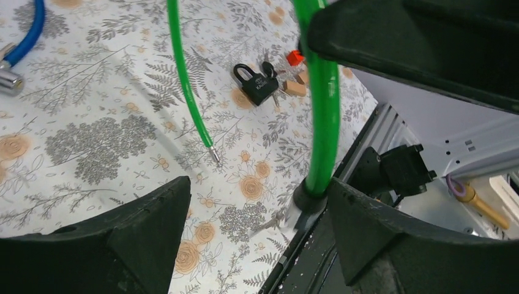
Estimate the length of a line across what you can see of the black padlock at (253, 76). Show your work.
True span ≈ 8.6 cm
Edge pixels: (242, 63), (269, 96)
Span in the image = sqrt((269 - 242)^2 + (96 - 63)^2) = 43 px
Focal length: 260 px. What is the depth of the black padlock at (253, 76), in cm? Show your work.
Depth = focal length * true span / span in the image = 260 * 8.6 / 43 = 52.0 cm
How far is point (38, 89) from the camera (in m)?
0.335
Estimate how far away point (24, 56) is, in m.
0.342
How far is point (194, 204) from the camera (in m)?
0.377
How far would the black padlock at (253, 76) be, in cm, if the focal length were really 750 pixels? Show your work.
Depth = focal length * true span / span in the image = 750 * 8.6 / 43 = 150.0 cm
